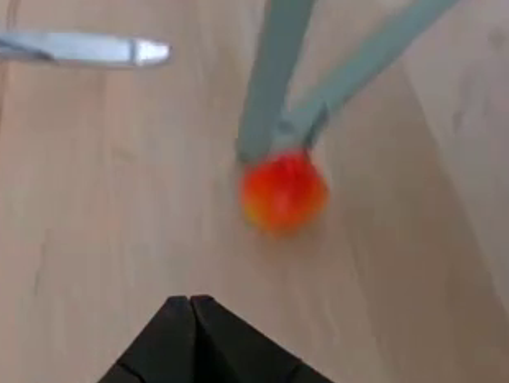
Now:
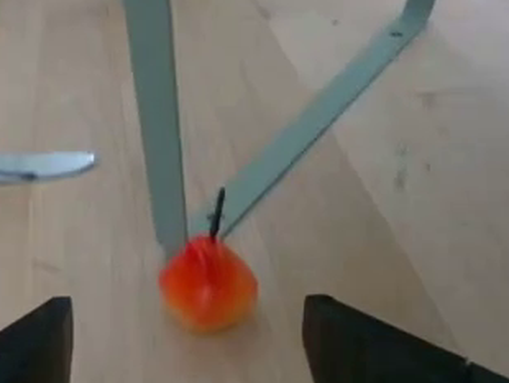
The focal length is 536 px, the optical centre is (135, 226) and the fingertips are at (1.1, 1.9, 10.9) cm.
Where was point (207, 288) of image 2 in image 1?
[286, 196]
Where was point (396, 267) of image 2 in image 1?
[444, 197]
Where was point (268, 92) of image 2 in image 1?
[343, 8]
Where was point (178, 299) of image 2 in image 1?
[258, 204]
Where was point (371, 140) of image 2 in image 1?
[436, 71]
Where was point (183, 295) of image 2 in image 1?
[264, 200]
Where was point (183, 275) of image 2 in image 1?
[267, 181]
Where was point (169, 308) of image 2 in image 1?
[248, 210]
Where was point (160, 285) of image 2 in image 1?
[240, 187]
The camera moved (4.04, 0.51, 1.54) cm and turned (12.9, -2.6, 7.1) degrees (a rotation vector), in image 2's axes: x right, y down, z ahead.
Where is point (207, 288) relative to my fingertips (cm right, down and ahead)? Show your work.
In image 1: (286, 196)
Lens distortion: small
Corrected for the turn = (286, 196) rotated by (-12.9, 2.6, -7.1) degrees = (317, 297)
Disparity in x = 317 - 207 = 110 px
Pixels from centre = 317 - 135 = 182 px
Depth = (focal length × move right - pixels from centre × move ahead) / disparity = (536 × 4.04 - 182 × 1.54) / 110 = (2165.44 - 280.28) / 110 = 1885.16 / 110 = 17.1 cm
Right of the camera = (x - centre x) × depth / focal length = (207 - 135) × 17.1 / 536 = 2.3 cm
Down from the camera = (y - centre y) × depth / focal length = (288 - 226) × 17.1 / 536 = 2.0 cm
From the fingertips = (right, down, depth) - fingertips = (2.3, 2.0, 17.1) - (1.1, 1.9, 10.9) = (1.2, 0.1, 6.2) cm
Would the fingertips close on that exact spot? no
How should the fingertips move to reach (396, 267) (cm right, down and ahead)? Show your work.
In image 1: (444, 197)
Lens distortion: small
Corrected for the turn = (444, 197) rotated by (-12.9, 2.6, -7.1) degrees = (480, 278)
Disparity in x = 480 - 396 = 84 px
Pixels from centre = 480 - 135 = 345 px
Depth = (focal length × move right - pixels from centre × move ahead) / disparity = (536 × 4.04 - 345 × 1.54) / 84 = (2165.44 - 531.3) / 84 = 1634.14 / 84 = 19.5 cm
Right of the camera = (x - centre x) × depth / focal length = (396 - 135) × 19.5 / 536 = 9.5 cm
Down from the camera = (y - centre y) × depth / focal length = (267 - 226) × 19.5 / 536 = 1.5 cm
From the fingertips = (right, down, depth) - fingertips = (9.5, 1.5, 19.5) - (1.1, 1.9, 10.9) = (8.4, -0.4, 8.6) cm
Would the fingertips close on that exact spot? no
